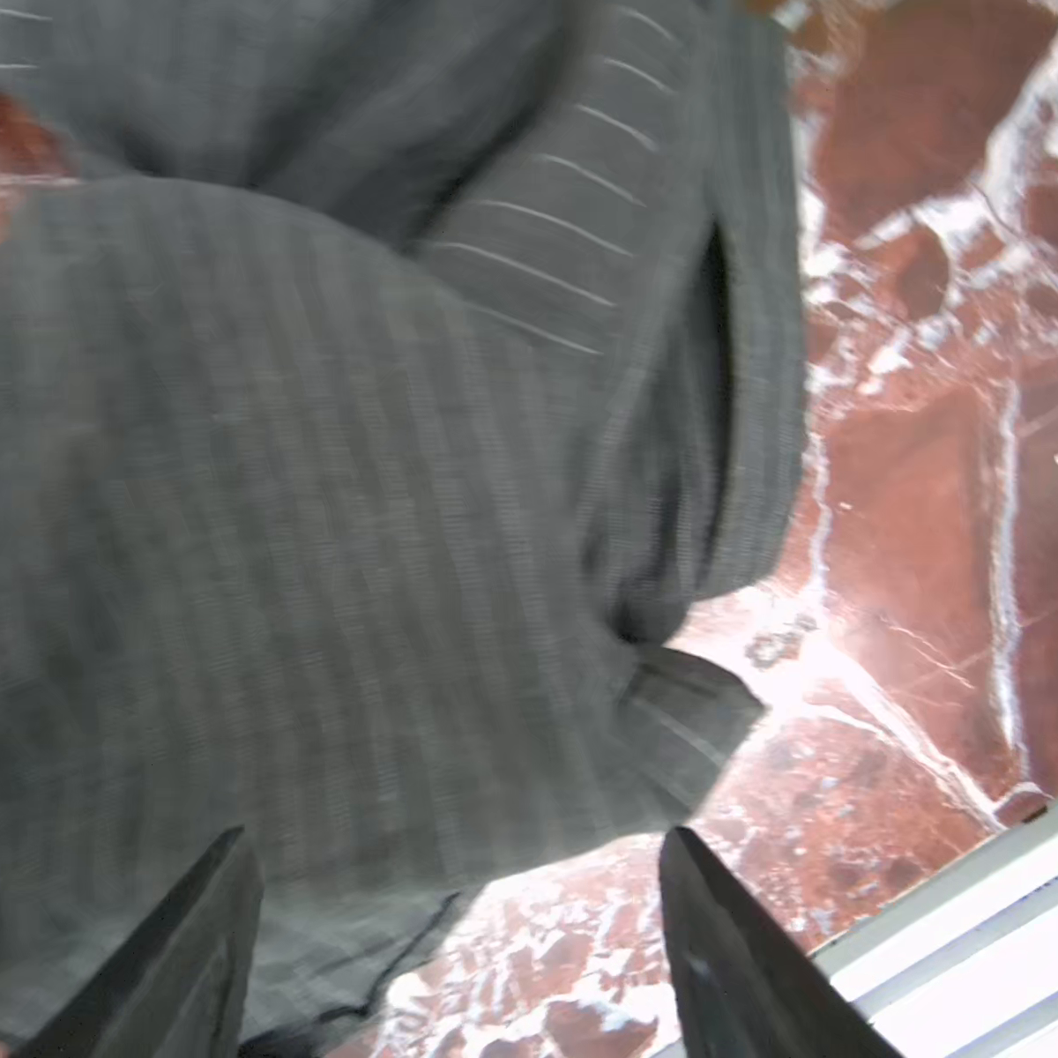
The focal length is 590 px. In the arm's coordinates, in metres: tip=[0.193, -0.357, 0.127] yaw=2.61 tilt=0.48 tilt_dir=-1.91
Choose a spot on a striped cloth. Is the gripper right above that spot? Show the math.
Striped cloth: at (271, 523)
Where the gripper would land: (472, 768)
Gap right in the image ~ -0.048 m
Gap up in the image ~ 0.053 m
Image right, in the arm's axes = (cos(yaw), sin(yaw)) = (cos(2.61), sin(2.61)) = (-0.862, 0.507)
Image up, in the arm's axes = (-sin(yaw), cos(yaw)) = (-0.507, -0.862)
Move = gap right * image right + gap up * image up = -0.048 * (-0.862, 0.507) + 0.053 * (-0.507, -0.862) = (0.015, -0.070) m
New position = tip + move = (0.193, -0.357) + (0.015, -0.070) = (0.208, -0.427) m
Length of the move = sqrt(0.015**2 + (-0.070)**2) = 0.072 m
Lined up (within 0.02 m)? 0.072 >= 0.02, so no
